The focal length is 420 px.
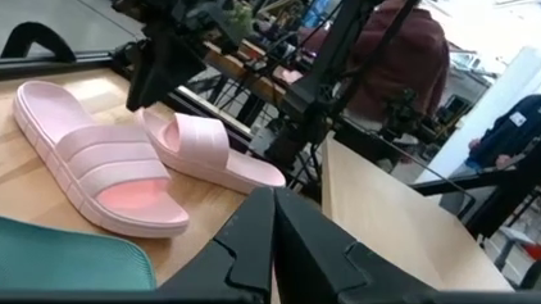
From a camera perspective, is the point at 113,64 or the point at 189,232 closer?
the point at 189,232

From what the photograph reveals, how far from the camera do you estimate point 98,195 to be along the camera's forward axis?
1.191 ft

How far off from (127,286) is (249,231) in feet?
0.794

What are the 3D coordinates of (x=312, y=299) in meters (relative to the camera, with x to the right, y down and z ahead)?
(0.007, 0.025, 0.071)

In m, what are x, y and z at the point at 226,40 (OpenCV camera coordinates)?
(-0.049, -0.122, 0.448)

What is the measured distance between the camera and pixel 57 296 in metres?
0.033

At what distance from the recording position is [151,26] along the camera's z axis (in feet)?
1.466

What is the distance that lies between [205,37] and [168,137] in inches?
7.11

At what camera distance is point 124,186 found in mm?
395

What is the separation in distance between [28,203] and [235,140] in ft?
1.523

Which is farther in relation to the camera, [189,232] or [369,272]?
[189,232]

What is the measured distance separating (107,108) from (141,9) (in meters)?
0.203

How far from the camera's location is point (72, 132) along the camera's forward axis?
1.236 ft

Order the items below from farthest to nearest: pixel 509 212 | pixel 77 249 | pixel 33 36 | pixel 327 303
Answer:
1. pixel 509 212
2. pixel 33 36
3. pixel 77 249
4. pixel 327 303

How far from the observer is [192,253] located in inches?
16.23

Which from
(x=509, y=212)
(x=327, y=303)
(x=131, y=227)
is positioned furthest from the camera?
(x=509, y=212)

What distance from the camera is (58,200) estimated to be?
0.360m

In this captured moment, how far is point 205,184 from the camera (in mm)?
563

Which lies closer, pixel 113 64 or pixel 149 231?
pixel 149 231

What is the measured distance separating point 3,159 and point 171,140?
0.234 metres

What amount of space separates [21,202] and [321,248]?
0.339m

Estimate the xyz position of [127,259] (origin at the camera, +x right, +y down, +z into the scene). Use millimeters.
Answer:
(-108, 81, 309)

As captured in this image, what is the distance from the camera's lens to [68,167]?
371 mm
